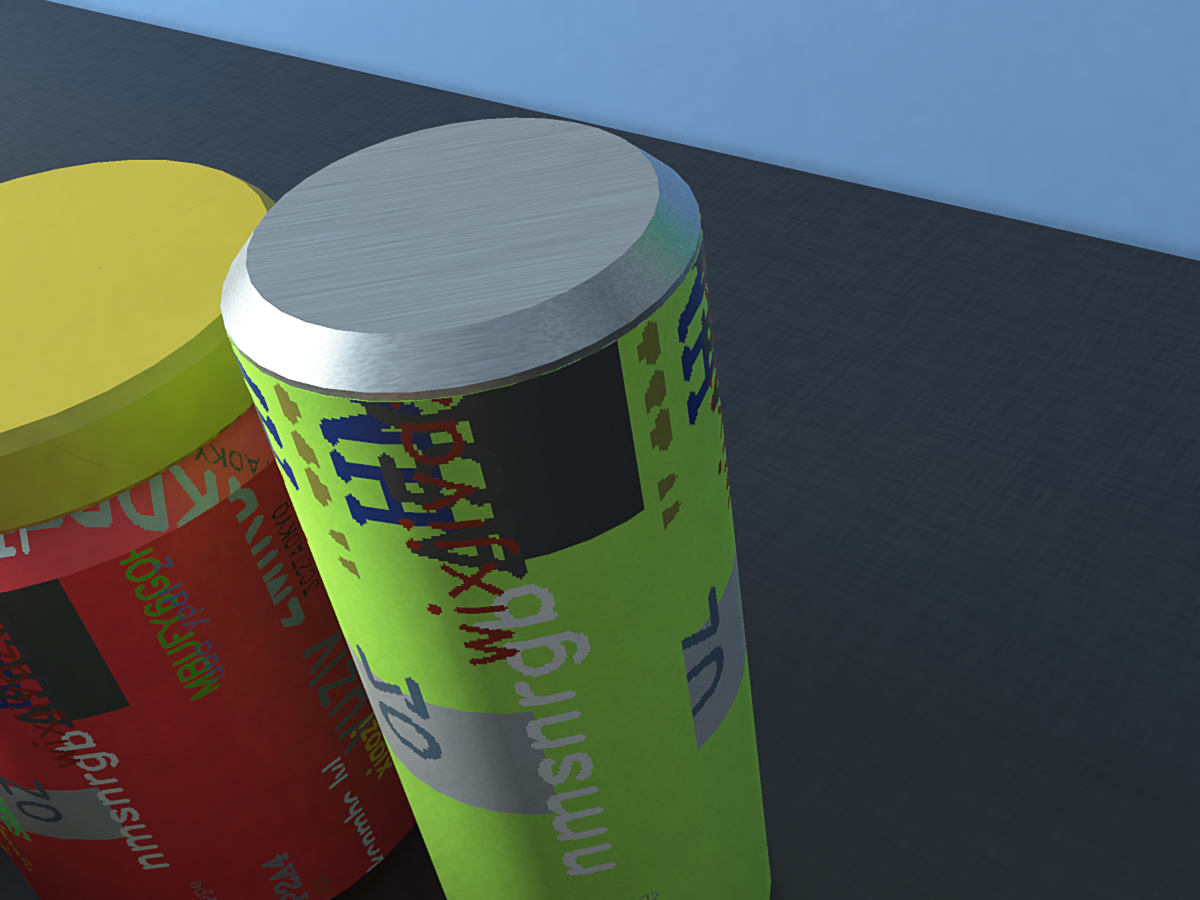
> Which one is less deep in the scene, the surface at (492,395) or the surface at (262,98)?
the surface at (492,395)
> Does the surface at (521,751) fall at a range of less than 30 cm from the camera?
yep
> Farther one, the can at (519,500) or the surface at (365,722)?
the surface at (365,722)
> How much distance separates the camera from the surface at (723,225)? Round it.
39 cm
